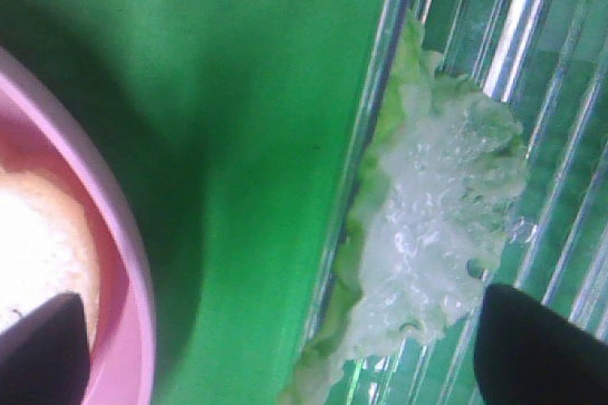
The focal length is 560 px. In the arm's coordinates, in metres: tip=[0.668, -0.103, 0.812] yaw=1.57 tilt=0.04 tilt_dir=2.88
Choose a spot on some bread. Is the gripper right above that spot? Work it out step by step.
Bread: pixel (6, 235)
Spot straight below the gripper: (272, 223)
Error right in the image ≈ -0.072 m
Error up in the image ≈ 0.007 m (measured parallel to the ground, though from here the point appears below the landing spot)
Image right, in the arm's axes = (cos(yaw), sin(yaw)) = (cos(1.57), sin(1.57)) = (0.001, 1.000)
Image up, in the arm's axes = (-sin(yaw), cos(yaw)) = (-1.000, 0.001)
Move = error right × image right + error up × image up = -0.072 × (0.001, 1.000) + 0.007 × (-1.000, 0.001) = (-0.007, -0.072) m
Goal = tip + move = (0.668, -0.103) + (-0.007, -0.072) = (0.661, -0.175) m
Distance to move = √((-0.007)² + (-0.072)²) = 0.072 m
Lined up (within 0.02 m)? 0.072 ≥ 0.02, so no
